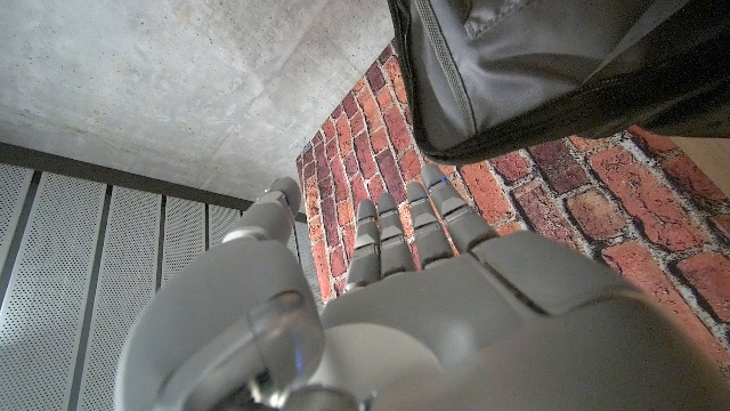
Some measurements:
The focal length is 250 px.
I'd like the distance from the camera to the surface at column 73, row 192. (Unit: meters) 1.026 m
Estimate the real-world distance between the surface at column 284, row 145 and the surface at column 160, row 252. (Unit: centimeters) 73.9 cm
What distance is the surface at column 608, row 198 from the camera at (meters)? 0.456 m
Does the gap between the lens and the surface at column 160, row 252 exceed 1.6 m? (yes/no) no
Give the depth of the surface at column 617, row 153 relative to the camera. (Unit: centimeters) 46.4 cm
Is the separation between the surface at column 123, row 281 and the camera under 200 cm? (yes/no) yes
